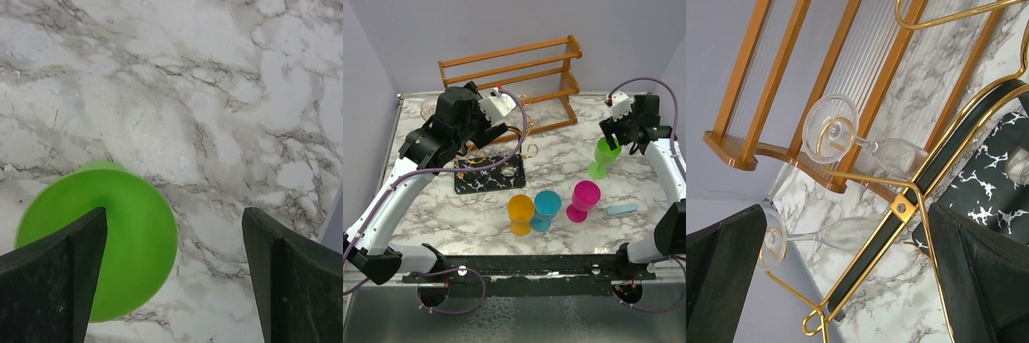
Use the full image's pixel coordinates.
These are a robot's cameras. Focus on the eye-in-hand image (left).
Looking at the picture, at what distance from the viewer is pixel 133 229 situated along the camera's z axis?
164 millimetres

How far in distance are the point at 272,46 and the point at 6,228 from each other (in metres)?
0.355

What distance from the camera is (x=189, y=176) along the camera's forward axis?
335mm

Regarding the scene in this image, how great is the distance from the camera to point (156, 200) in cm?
15.9

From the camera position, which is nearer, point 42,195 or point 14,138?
point 42,195

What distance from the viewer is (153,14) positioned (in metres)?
0.311

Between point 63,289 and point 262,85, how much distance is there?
0.320 metres

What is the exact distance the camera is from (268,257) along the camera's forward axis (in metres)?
0.104

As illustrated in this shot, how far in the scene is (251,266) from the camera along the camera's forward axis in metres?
0.132

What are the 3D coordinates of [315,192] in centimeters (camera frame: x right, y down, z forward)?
(19.1, 2.8, 37.5)

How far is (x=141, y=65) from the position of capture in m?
0.313

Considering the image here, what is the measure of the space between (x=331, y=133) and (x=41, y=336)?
15.48 inches

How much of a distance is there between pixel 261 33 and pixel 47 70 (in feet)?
0.790

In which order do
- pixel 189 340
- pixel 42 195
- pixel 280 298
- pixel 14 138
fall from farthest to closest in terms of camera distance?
1. pixel 189 340
2. pixel 14 138
3. pixel 42 195
4. pixel 280 298

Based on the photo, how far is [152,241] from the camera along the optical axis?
6.45 inches

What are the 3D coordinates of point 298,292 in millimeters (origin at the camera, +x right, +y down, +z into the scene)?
(35, 33, 77)

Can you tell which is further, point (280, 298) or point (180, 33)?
point (180, 33)
